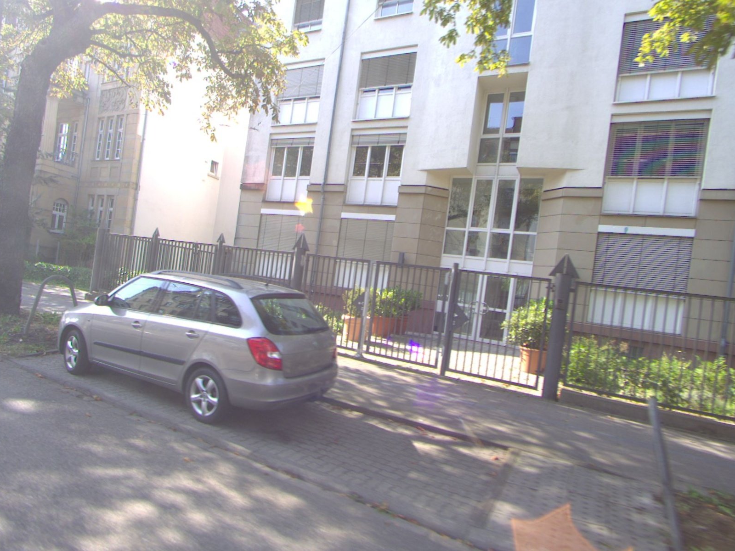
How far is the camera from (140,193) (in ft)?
74.2

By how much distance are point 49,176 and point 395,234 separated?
1767cm

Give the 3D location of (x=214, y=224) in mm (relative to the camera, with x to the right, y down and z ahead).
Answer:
(-9379, -2976, 27280)

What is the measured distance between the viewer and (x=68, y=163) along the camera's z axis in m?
24.2

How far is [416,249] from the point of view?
15.2m

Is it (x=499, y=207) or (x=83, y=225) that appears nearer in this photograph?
(x=499, y=207)

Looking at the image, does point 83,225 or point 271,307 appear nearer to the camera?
point 271,307

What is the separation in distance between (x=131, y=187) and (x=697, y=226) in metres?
22.7

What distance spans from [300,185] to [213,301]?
1339 centimetres

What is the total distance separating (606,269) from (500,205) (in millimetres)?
4760

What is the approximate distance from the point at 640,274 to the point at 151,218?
21.7 metres

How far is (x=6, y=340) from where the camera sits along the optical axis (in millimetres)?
6646

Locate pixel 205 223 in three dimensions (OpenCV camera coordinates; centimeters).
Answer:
(-972, -300, 2667)

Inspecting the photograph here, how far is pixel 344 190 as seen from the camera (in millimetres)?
16657

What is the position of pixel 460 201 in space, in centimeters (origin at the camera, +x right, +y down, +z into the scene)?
(333, -255, 1664)

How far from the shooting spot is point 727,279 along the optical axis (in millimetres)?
11661

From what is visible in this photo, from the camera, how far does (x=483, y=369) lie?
379 inches

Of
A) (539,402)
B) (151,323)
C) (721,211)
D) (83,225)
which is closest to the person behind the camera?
(151,323)

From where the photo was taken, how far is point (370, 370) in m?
8.05

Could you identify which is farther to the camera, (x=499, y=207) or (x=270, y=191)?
(x=270, y=191)

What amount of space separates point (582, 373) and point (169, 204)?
73.6 ft

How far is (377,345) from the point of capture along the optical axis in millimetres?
11210

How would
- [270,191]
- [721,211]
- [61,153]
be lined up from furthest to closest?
[61,153]
[270,191]
[721,211]
